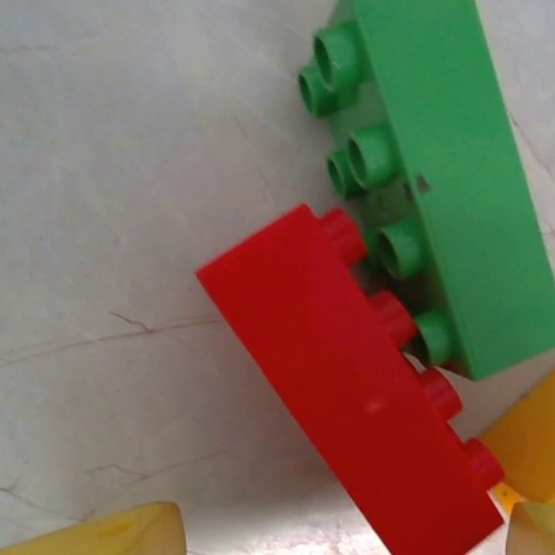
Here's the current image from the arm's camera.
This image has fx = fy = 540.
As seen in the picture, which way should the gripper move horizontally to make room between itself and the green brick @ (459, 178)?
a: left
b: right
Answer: a
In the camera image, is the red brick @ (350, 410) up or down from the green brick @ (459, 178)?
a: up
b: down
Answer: b
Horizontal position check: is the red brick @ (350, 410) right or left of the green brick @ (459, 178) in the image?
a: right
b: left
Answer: b
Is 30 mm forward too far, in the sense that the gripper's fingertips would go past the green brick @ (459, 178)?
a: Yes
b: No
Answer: a
